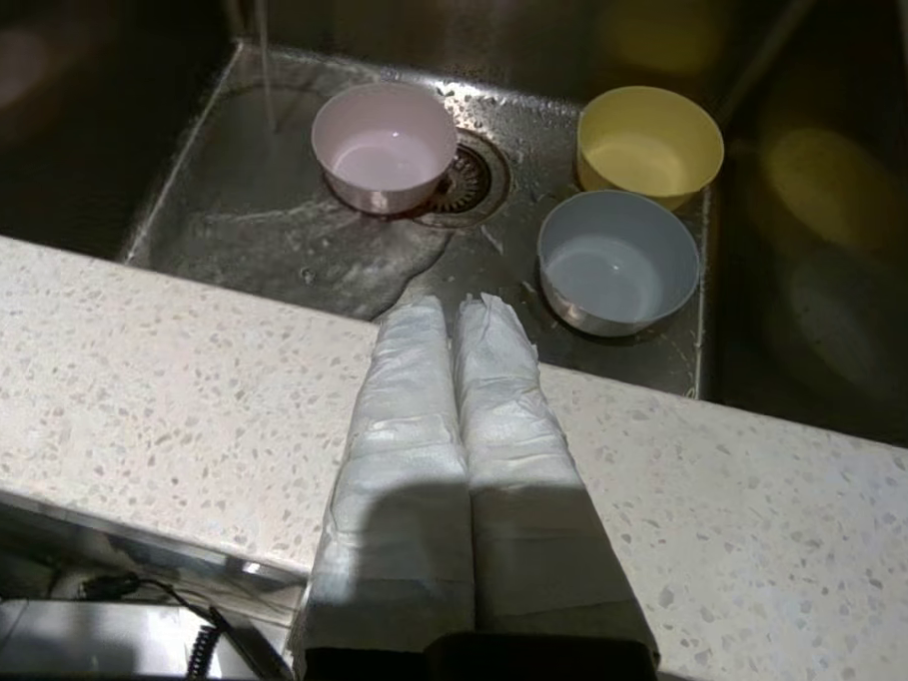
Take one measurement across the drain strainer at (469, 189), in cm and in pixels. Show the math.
Real size ≈ 5.5 cm
Endpoints: (445, 177), (499, 205)
Size in the image = sqrt((499 - 445)^2 + (205 - 177)^2) = 61 px
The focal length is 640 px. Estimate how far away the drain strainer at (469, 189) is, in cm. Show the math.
Depth = focal length * real size / size in the image = 640 * 5.5 / 61 = 57.7 cm
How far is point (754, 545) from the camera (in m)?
0.219
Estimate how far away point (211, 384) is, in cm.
25.1
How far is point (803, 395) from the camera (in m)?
0.372
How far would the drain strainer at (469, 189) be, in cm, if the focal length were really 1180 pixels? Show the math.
Depth = focal length * real size / size in the image = 1180 * 5.5 / 61 = 106.4 cm
